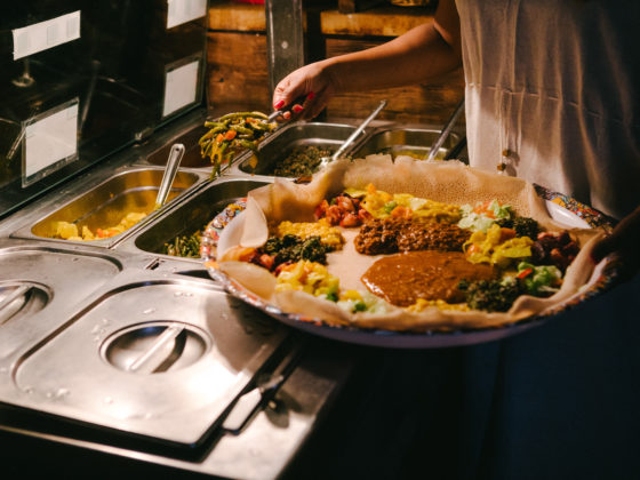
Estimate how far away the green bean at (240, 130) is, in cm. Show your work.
Opposite edges: (230, 127), (253, 134)
Physical span ≈ 10.5 cm
Span in the image = √((253 - 230)² + (134 - 127)²) = 24 px
Focal length ≈ 580 px
Distance from the camera = focal length × physical span / span in the image = 580 × 10.5 / 24 = 253.8 cm
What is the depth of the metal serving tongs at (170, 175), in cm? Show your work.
Opposite edges: (180, 143), (157, 207)
Physical span ≈ 31.8 cm
Span in the image = √((180 - 157)² + (207 - 143)²) = 68 px
Distance from the camera = focal length × physical span / span in the image = 580 × 31.8 / 68 = 271.2 cm
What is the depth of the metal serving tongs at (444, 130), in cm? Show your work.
Opposite edges: (464, 102), (428, 160)
Physical span ≈ 35.8 cm
Span in the image = √((464 - 428)² + (160 - 102)²) = 68 px
Distance from the camera = focal length × physical span / span in the image = 580 × 35.8 / 68 = 305.4 cm
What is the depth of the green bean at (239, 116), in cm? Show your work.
Opposite edges: (219, 117), (265, 116)
Physical span ≈ 21.0 cm
Span in the image = √((265 - 219)² + (117 - 116)²) = 46 px
Distance from the camera = focal length × physical span / span in the image = 580 × 21.0 / 46 = 264.8 cm
